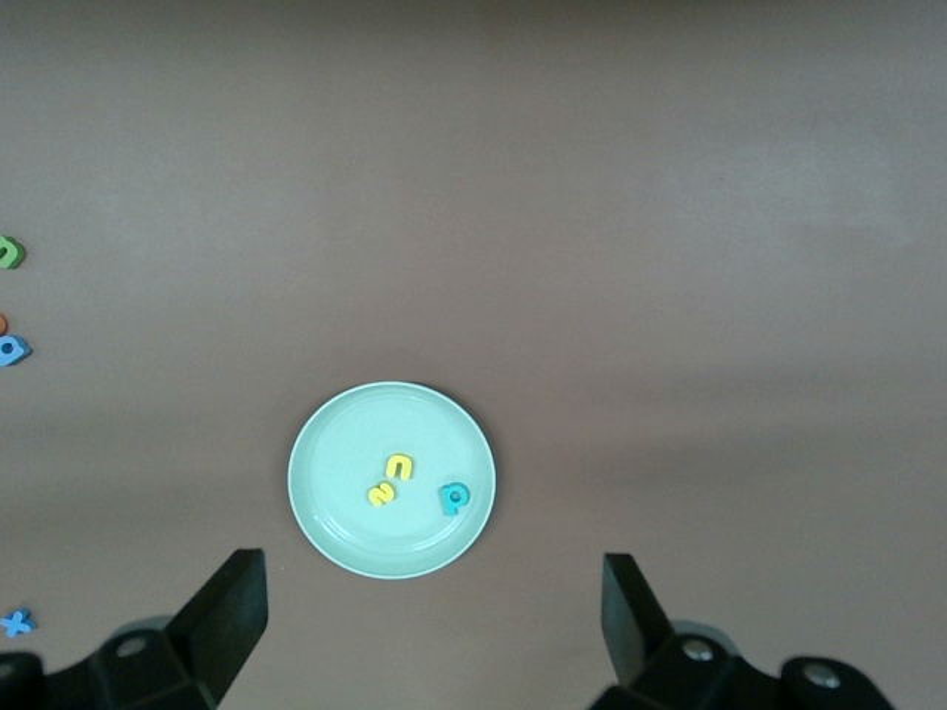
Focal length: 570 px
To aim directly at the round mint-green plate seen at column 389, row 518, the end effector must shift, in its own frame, down.
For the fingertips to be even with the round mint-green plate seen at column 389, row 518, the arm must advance 394 mm.
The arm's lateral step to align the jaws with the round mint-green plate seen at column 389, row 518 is 73 mm left.
